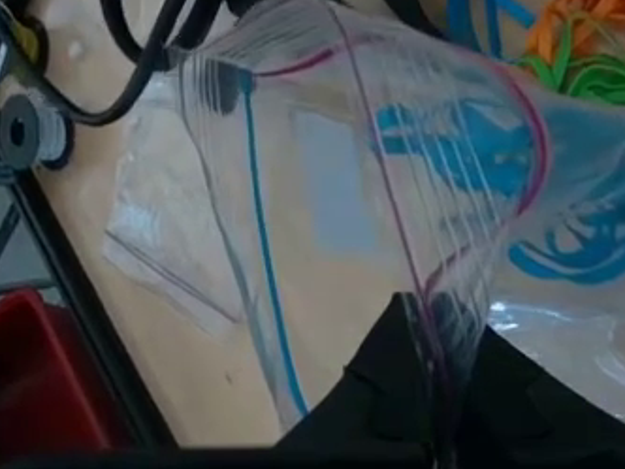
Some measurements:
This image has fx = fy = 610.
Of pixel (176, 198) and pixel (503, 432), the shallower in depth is pixel (503, 432).
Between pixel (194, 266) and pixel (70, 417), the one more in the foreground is pixel (194, 266).
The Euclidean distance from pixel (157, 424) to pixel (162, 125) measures 24.2 centimetres.
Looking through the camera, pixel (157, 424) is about 51.5 centimetres away.
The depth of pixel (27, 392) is 149.8 centimetres.
